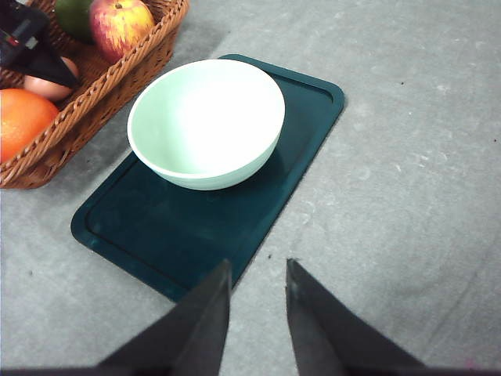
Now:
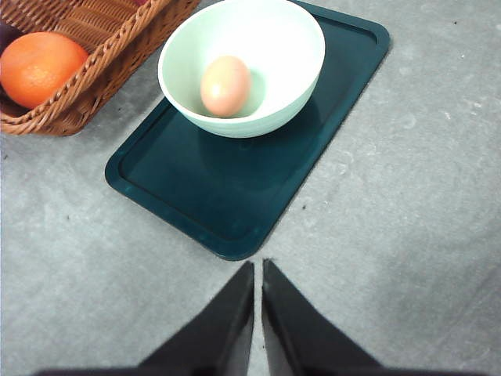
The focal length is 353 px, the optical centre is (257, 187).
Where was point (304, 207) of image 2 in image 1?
[269, 257]
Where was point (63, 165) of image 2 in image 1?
[28, 219]
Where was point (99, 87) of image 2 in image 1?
[68, 140]
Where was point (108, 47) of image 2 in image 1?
[78, 104]
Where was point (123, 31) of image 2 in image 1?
[94, 89]
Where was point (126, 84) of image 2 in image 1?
[95, 137]
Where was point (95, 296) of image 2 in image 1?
[57, 356]
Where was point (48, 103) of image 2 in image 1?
[16, 159]
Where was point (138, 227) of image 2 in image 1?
[104, 281]
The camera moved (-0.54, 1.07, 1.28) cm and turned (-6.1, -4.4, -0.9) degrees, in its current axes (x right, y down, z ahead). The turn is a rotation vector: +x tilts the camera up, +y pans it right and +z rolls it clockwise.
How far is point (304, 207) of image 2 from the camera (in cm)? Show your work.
Match in image 1: (269, 257)
Lens distortion: small
Corrected for the turn = (269, 257) rotated by (6.1, 4.4, 0.9) degrees = (295, 219)
Shift in y = 219 - 207 = 12 px
Pixels from centre = 219 - 187 = 32 px
Depth = (focal length * move down - pixels from centre * move ahead) / shift = (353 * 1.07 - 32 * 1.28) / 12 = (377.71 - 40.96) / 12 = 336.75 / 12 = 28.1 cm
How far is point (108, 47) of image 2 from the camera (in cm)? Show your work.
Match in image 1: (78, 104)
Lens distortion: small
Corrected for the turn = (78, 104) rotated by (6.1, 4.4, 0.9) degrees = (108, 64)
Shift in y = 64 - 47 = 17 px
Pixels from centre = 64 - 187 = -123 px
Depth = (focal length * move down - pixels from centre * move ahead) / shift = (353 * 1.07 - (-123) * 1.28) / 17 = (377.71 - (-157.44)) / 17 = 535.15 / 17 = 31.5 cm
